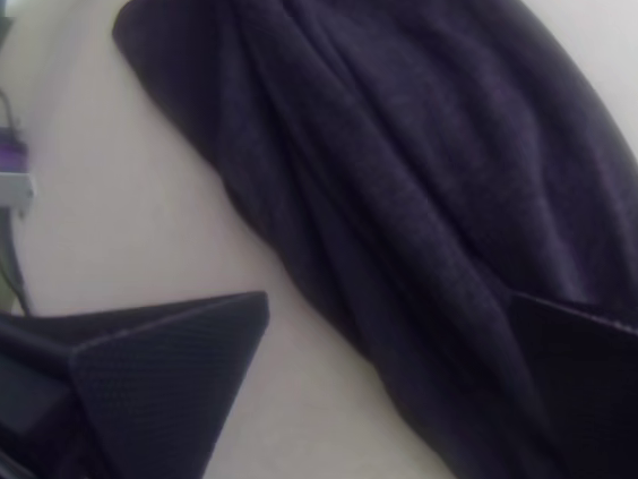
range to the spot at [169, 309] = 0.077 m.
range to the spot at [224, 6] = 0.199 m.
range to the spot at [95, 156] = 0.269 m.
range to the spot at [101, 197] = 0.269 m.
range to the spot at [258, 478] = 0.242 m.
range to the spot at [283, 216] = 0.196 m.
